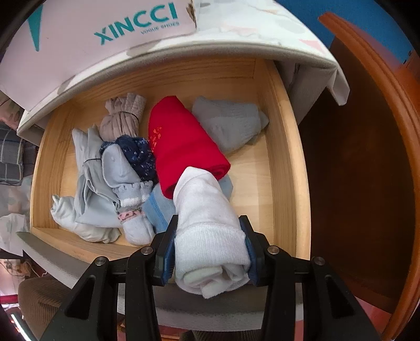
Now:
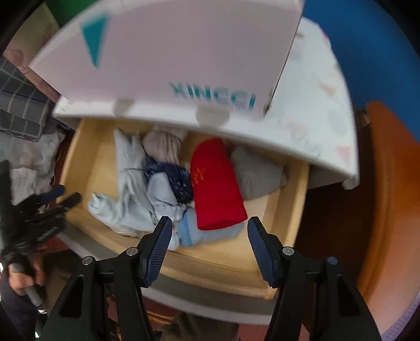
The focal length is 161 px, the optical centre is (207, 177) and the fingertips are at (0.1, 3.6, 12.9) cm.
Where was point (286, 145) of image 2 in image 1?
[234, 39]
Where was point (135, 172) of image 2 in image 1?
[92, 161]
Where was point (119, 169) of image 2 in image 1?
[79, 168]
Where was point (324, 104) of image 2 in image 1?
[269, 16]
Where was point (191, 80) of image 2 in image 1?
[111, 20]
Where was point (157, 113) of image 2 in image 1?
[92, 71]
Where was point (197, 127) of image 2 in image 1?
[128, 59]
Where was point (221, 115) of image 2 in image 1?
[153, 43]
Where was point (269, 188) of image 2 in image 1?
[249, 131]
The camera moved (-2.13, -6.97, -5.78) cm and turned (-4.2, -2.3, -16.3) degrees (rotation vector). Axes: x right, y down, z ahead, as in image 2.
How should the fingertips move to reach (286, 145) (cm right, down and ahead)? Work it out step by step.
Match in image 1: (234, 39)
Lens distortion: too large to triangulate
Estimated depth ≈ 13.5 cm
Right of the camera ≈ 7.4 cm
Down from the camera ≈ -3.1 cm
Offset = (right, down, depth) - fingertips = (7.4, -3.1, 13.5) - (0.1, 3.6, 12.9) = (7.3, -6.7, 0.6) cm
Is that point where the fingertips would close? no
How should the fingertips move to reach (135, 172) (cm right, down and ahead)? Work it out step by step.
Match in image 1: (92, 161)
Lens distortion: too large to triangulate
Estimated depth ≈ 22.1 cm
Right of the camera ≈ -10.7 cm
Down from the camera ≈ -0.8 cm
Offset = (right, down, depth) - fingertips = (-10.7, -0.8, 22.1) - (0.1, 3.6, 12.9) = (-10.8, -4.4, 9.2) cm
Is that point where the fingertips would close? no
